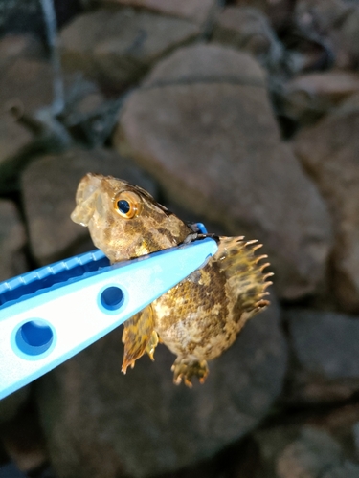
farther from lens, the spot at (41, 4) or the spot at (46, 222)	The spot at (41, 4).
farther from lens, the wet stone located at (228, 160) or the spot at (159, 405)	The wet stone located at (228, 160).
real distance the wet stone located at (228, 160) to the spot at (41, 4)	35.4cm.
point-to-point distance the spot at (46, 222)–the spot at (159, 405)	18.7cm.
